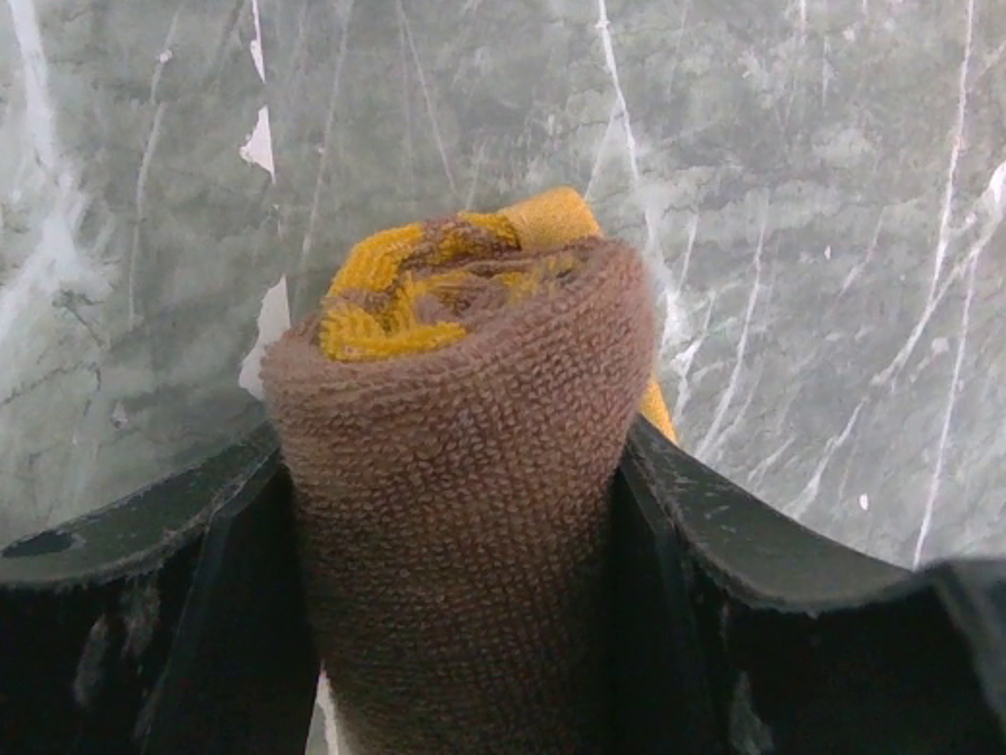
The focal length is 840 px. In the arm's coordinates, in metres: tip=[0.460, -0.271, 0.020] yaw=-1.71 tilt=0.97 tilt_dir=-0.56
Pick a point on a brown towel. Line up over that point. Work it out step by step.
Brown towel: at (456, 379)
Going straight down, the gripper lands at: (427, 383)
Gap right in the image: about -0.025 m, after correcting for the viewing angle (in raw pixels, the point is right of the landing spot)
Gap up in the image: about 0.010 m
Image right, in the arm's axes = (cos(yaw), sin(yaw)) = (cos(-1.71), sin(-1.71)) = (-0.139, -0.990)
Image up, in the arm's axes = (-sin(yaw), cos(yaw)) = (0.990, -0.139)
Move = gap right * image right + gap up * image up = -0.025 * (-0.139, -0.990) + 0.010 * (0.990, -0.139) = (0.013, 0.023) m
New position = tip + move = (0.460, -0.271) + (0.013, 0.023) = (0.473, -0.248) m
Distance to move = sqrt(0.013^2 + 0.023^2) = 0.026 m
Lined up already (within 0.02 m)? 0.026 >= 0.02, so no
